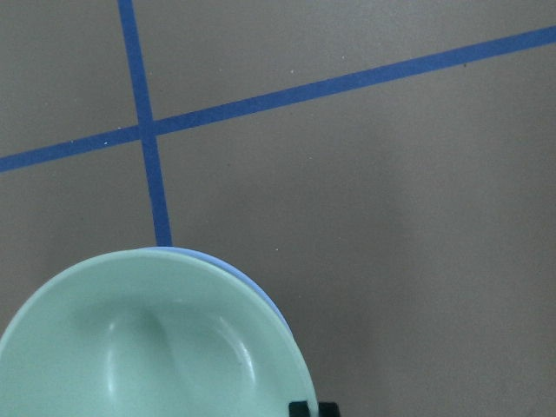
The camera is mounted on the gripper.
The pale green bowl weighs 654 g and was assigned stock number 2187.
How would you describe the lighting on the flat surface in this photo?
The lighting is rather dim and soft, with no harsh glare on the surface.
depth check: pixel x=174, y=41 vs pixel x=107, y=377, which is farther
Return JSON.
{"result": "pixel x=174, y=41"}
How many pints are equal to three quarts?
Six pints
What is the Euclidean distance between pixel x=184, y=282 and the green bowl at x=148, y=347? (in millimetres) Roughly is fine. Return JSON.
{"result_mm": 46}
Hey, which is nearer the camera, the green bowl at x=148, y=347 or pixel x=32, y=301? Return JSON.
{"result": "pixel x=32, y=301"}
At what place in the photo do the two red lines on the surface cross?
The lines are blue, at the upper left.
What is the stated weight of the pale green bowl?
The stated weight of the pale green bowl is 654 g.
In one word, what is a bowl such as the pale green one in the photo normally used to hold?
Food
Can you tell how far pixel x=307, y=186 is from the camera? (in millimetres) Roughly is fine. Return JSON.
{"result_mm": 241}
